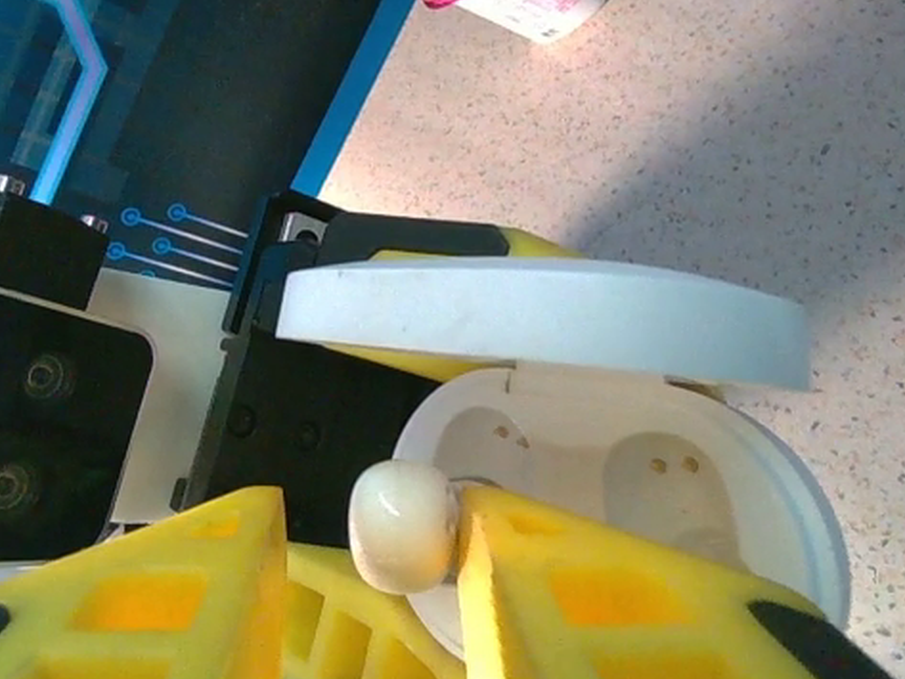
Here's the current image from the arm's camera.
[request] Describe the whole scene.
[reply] An open white earbud case with empty hollows is held by a yellow and black gripper above a pale speckled surface. In the foreground, another pair of yellow gripper fingers is close to a small, rounded white earbud. A dark mat with blue circuit-like graphics lies at the upper left, and part of a white and pink object shows at the top edge.
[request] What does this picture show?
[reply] Yellow robot gripper fingers are next to a small white earbud in front of an open white earbud case.
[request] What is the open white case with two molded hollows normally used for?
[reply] Storing and charging wireless earbuds
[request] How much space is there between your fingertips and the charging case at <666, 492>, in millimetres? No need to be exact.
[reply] It's 35 mm.
